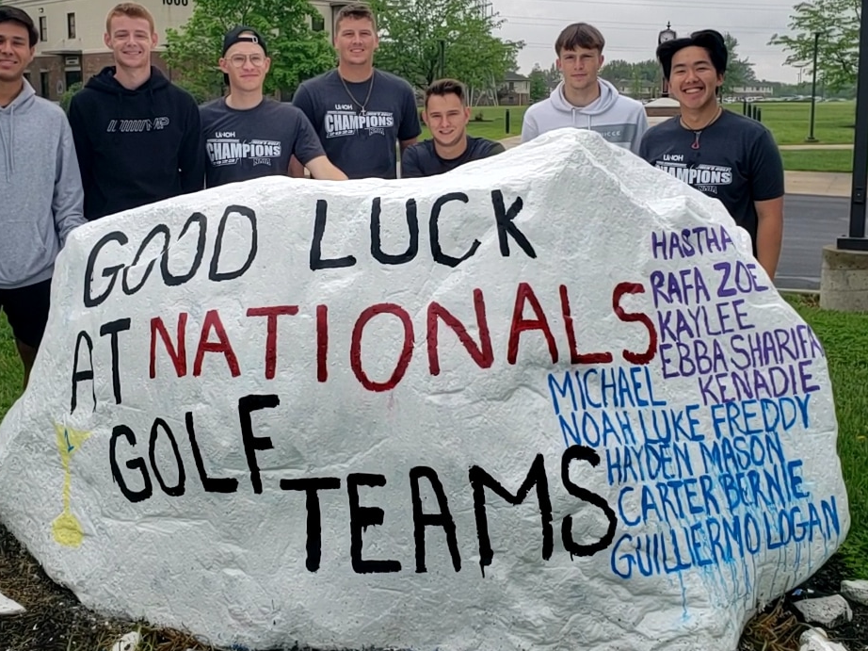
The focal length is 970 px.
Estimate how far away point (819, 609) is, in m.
3.100
